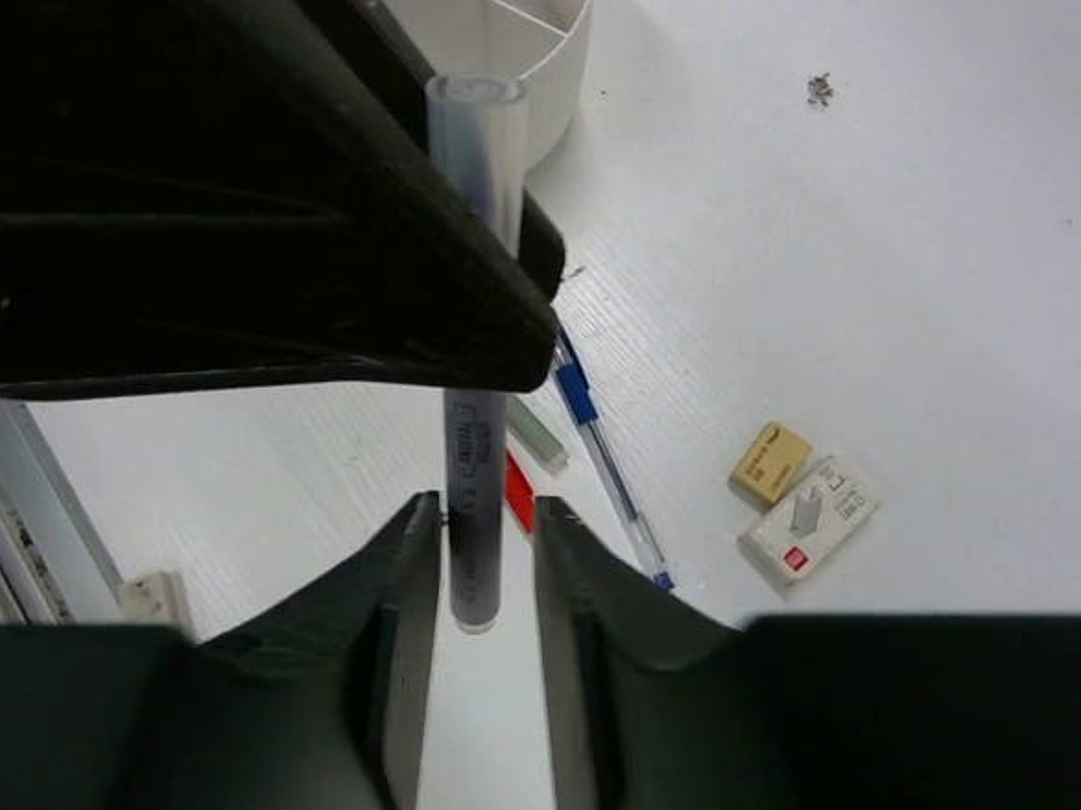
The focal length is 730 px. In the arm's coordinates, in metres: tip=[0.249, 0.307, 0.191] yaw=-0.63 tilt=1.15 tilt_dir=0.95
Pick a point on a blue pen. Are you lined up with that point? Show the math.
Blue pen: pixel (609, 469)
Going straight down, the gripper lands at: (484, 510)
Error right in the picture: about 0.048 m
Error up in the picture: about 0.046 m
Picture right, in the arm's axes = (cos(yaw), sin(yaw)) = (cos(-0.63), sin(-0.63)) = (0.808, -0.589)
Picture up, in the arm's axes = (-sin(yaw), cos(yaw)) = (0.589, 0.808)
Move = error right * picture right + error up * picture up = 0.048 * (0.808, -0.589) + 0.046 * (0.589, 0.808) = (0.066, 0.009) m
Target = tip + move = (0.249, 0.307) + (0.066, 0.009) = (0.315, 0.316) m
Distance to move = sqrt(0.066^2 + 0.009^2) = 0.067 m
Lined up (within 0.02 m)? 0.067 >= 0.02, so no
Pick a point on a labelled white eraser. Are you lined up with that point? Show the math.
Labelled white eraser: pixel (812, 519)
Going straight down, the gripper lands at: (484, 510)
Error right in the picture: about 0.132 m
Error up in the picture: about 0.021 m
Picture right, in the arm's axes = (cos(yaw), sin(yaw)) = (cos(-0.63), sin(-0.63)) = (0.808, -0.589)
Picture up, in the arm's axes = (-sin(yaw), cos(yaw)) = (0.589, 0.808)
Move = error right * picture right + error up * picture up = 0.132 * (0.808, -0.589) + 0.021 * (0.589, 0.808) = (0.119, -0.061) m
Target = tip + move = (0.249, 0.307) + (0.119, -0.061) = (0.368, 0.246) m
Distance to move = sqrt(0.119^2 + (-0.061)^2) = 0.134 m
Lined up (within 0.02 m)? 0.134 >= 0.02, so no
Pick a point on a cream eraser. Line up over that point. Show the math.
Cream eraser: pixel (768, 465)
Going straight down, the gripper lands at: (484, 510)
Error right in the picture: about 0.117 m
Error up in the picture: about 0.046 m
Picture right, in the arm's axes = (cos(yaw), sin(yaw)) = (cos(-0.63), sin(-0.63)) = (0.808, -0.589)
Picture up, in the arm's axes = (-sin(yaw), cos(yaw)) = (0.589, 0.808)
Move = error right * picture right + error up * picture up = 0.117 * (0.808, -0.589) + 0.046 * (0.589, 0.808) = (0.122, -0.032) m
Target = tip + move = (0.249, 0.307) + (0.122, -0.032) = (0.371, 0.275) m
Distance to move = sqrt(0.122^2 + (-0.032)^2) = 0.126 m
Lined up already (within 0.02 m)? 0.126 >= 0.02, so no
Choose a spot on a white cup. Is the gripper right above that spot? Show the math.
White cup: pixel (548, 59)
Going straight down, the gripper lands at: (484, 510)
Error right in the picture: about 0.021 m
Error up in the picture: about 0.194 m
Picture right, in the arm's axes = (cos(yaw), sin(yaw)) = (cos(-0.63), sin(-0.63)) = (0.808, -0.589)
Picture up, in the arm's axes = (-sin(yaw), cos(yaw)) = (0.589, 0.808)
Move = error right * picture right + error up * picture up = 0.021 * (0.808, -0.589) + 0.194 * (0.589, 0.808) = (0.131, 0.144) m
Target = tip + move = (0.249, 0.307) + (0.131, 0.144) = (0.380, 0.451) m
Distance to move = sqrt(0.131^2 + 0.144^2) = 0.195 m
Lined up (within 0.02 m)? 0.195 >= 0.02, so no
